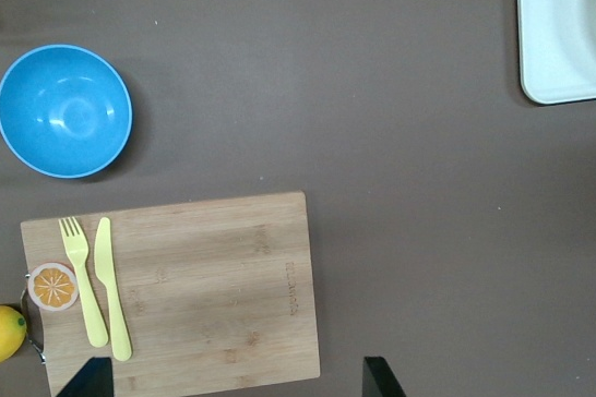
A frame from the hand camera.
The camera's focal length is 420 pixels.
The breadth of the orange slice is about 5.6 cm.
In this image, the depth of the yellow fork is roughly 48.1 cm.
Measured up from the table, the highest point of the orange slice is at 1.7 cm.
